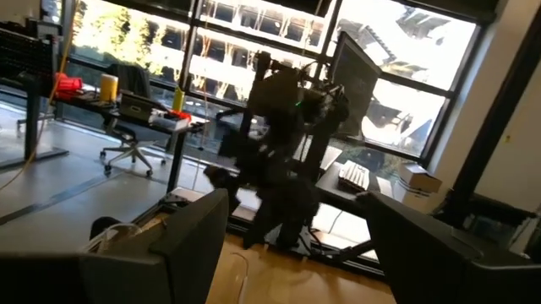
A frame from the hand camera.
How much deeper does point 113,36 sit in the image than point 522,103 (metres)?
~0.82m

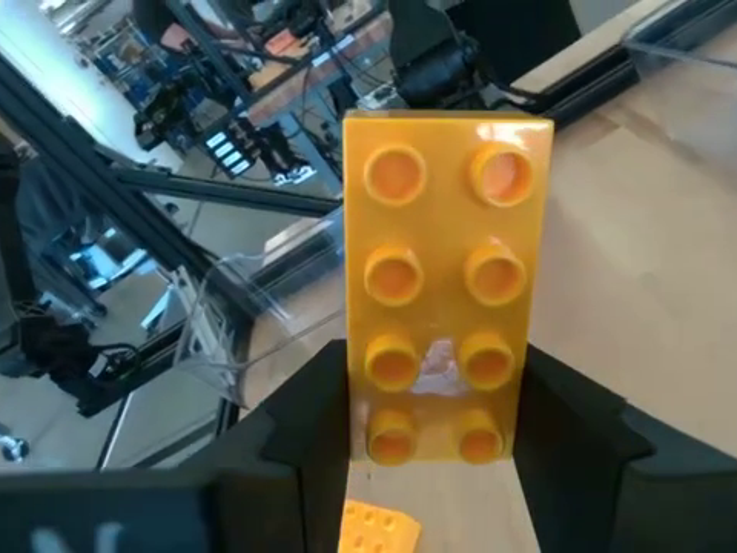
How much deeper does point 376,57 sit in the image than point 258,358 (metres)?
~1.17m

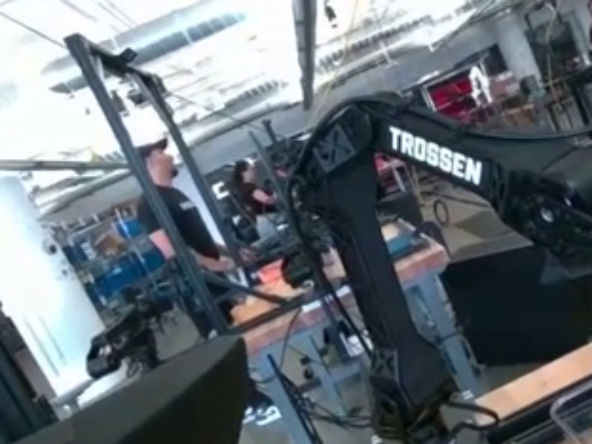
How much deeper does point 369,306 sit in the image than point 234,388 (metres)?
~0.53m

